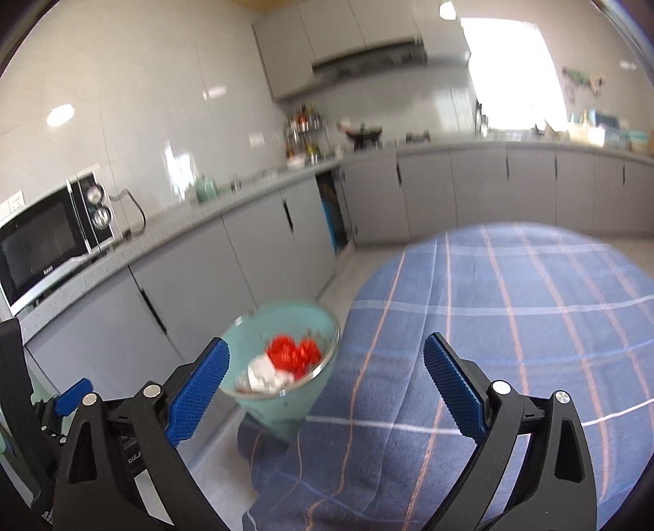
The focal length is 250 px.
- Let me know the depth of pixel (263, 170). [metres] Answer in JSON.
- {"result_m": 1.87}
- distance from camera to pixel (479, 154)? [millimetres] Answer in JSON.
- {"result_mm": 1348}
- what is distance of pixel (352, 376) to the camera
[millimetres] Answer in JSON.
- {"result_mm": 256}
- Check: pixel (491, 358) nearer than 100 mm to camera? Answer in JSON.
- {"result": false}
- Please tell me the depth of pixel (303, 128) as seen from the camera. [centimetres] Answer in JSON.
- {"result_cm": 208}
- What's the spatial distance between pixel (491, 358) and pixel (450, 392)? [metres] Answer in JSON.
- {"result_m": 0.21}
